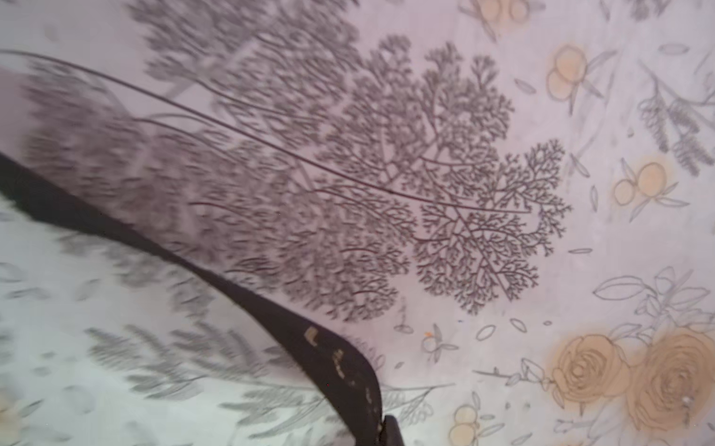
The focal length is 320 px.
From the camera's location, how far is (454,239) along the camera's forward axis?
0.10m

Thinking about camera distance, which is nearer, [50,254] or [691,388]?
[50,254]

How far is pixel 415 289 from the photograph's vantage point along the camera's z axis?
101mm

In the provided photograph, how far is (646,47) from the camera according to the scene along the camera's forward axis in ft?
0.33

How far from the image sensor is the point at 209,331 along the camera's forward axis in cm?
9.7

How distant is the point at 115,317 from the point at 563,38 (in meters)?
0.15

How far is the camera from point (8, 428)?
0.10 meters

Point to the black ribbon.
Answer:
[254,292]

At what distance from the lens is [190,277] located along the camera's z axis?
0.312 ft

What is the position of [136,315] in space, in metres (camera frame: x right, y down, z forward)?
(-0.063, 0.025, 0.095)

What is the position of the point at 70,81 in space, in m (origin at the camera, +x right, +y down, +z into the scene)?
(-0.071, -0.032, 0.088)

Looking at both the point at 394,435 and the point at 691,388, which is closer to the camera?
the point at 394,435

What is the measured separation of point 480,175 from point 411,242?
29mm

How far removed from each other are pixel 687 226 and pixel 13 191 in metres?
0.21

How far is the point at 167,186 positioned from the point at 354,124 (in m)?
0.05

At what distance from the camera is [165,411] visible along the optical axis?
0.10 meters

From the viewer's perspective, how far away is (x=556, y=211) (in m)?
0.10
